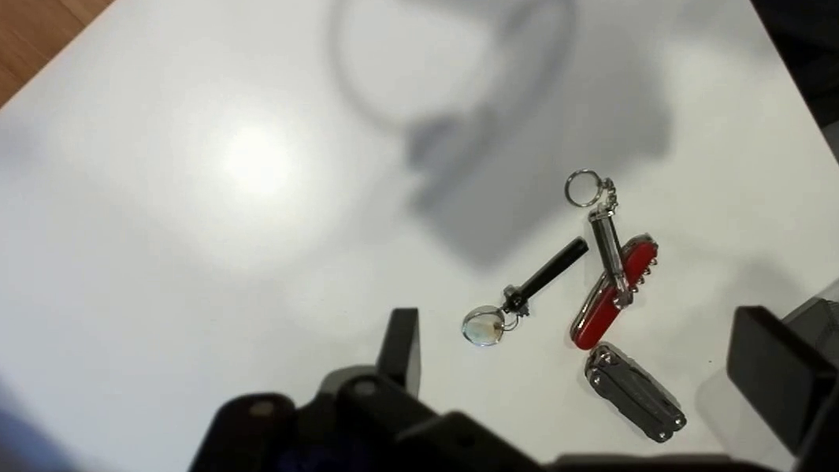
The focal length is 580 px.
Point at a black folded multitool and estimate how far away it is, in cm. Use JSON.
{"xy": [635, 392], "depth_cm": 43.0}
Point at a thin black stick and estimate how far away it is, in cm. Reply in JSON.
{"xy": [553, 272], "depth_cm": 41.1}
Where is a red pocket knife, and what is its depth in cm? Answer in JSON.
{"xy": [599, 321], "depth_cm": 41.9}
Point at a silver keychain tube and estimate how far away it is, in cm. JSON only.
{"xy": [608, 247], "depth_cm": 40.3}
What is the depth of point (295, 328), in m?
0.394
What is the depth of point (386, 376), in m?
0.123
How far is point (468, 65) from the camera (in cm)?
36.7
